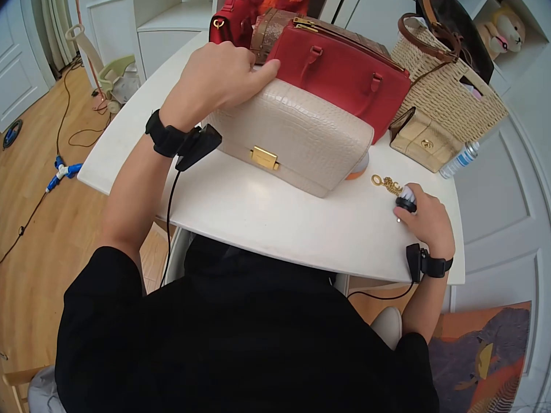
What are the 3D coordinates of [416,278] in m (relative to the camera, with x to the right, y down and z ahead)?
(0.261, 0.132, 0.342)

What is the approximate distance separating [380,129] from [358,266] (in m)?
0.30

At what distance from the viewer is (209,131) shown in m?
0.26

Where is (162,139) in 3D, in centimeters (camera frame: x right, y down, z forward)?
(-12.5, -7.5, 21.7)

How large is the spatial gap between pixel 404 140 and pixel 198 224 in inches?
19.68

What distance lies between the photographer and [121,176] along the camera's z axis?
0.24 meters

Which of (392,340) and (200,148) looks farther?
(392,340)

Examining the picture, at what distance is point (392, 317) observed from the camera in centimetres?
36.3

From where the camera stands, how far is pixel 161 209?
313mm

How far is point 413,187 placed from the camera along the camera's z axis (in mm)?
382

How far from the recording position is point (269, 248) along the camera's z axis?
0.34 metres

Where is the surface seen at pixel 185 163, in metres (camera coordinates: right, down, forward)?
(-0.121, -0.057, 0.281)

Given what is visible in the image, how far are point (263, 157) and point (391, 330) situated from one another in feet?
1.30

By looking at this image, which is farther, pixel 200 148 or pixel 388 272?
pixel 388 272

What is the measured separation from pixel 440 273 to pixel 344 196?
0.23m

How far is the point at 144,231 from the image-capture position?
28.9 cm

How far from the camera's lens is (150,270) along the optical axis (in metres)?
0.91

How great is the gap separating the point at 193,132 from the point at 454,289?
4.759 feet

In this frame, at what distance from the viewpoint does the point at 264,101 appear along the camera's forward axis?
0.26 metres

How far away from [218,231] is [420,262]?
0.35 metres
